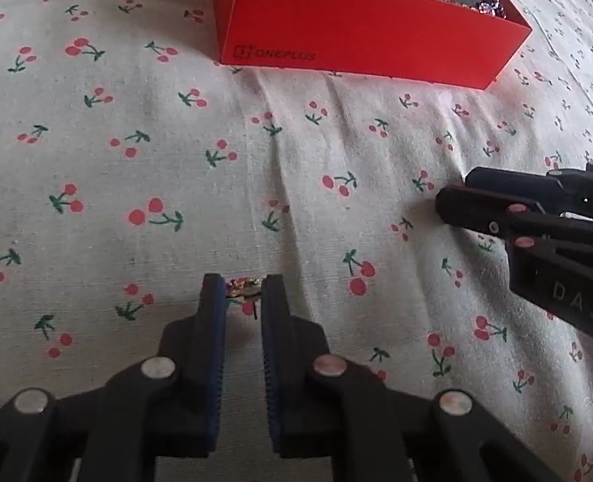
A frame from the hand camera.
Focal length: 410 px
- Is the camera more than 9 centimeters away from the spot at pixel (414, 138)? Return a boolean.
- True
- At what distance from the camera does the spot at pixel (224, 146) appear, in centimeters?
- ~16 centimeters
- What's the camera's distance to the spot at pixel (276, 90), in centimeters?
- ~18 centimeters
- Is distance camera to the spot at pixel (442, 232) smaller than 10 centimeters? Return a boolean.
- False
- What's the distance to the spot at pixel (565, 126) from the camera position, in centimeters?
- ~24 centimeters
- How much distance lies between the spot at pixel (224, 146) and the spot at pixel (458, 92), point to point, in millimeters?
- ~154 millimeters
